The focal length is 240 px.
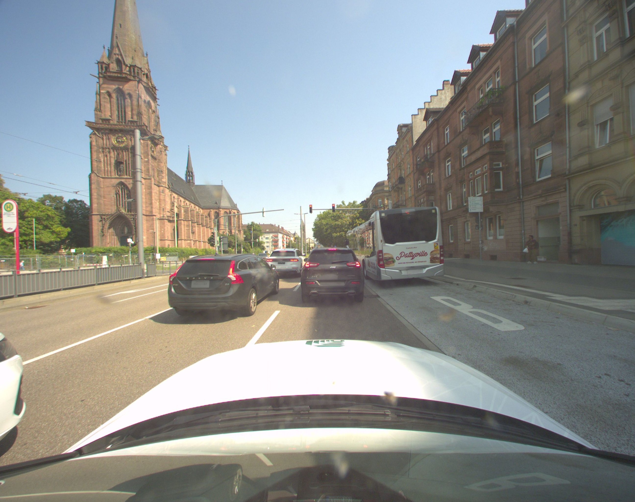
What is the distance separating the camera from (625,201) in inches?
419

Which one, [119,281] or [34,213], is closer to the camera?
[119,281]

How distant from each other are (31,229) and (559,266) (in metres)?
71.7

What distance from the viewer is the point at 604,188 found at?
11.7 meters

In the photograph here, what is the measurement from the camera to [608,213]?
1199 centimetres

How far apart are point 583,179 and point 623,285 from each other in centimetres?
833

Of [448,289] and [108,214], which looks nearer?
[448,289]

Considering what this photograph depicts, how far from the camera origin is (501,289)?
22.0ft

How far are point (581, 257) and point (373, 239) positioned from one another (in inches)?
475

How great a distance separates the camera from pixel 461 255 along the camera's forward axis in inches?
923

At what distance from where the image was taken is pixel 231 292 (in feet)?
16.7

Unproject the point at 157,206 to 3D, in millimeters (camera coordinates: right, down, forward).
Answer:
(-44863, -11588, 64739)

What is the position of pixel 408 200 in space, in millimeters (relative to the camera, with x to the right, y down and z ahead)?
(13665, -7594, 37530)

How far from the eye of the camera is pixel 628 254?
1117 cm

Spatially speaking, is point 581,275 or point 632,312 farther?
point 581,275

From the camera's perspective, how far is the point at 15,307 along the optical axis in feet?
25.8

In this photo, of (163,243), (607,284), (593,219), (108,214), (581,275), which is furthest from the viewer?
(163,243)

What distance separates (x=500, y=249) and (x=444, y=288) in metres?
13.6

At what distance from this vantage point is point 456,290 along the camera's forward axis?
780 cm

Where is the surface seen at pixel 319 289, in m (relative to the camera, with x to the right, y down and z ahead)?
(-0.08, 1.06, 6.40)

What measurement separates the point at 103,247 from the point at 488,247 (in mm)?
63402

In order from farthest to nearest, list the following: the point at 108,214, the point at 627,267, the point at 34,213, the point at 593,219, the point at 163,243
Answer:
the point at 163,243
the point at 108,214
the point at 34,213
the point at 593,219
the point at 627,267

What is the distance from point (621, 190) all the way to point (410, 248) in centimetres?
1068
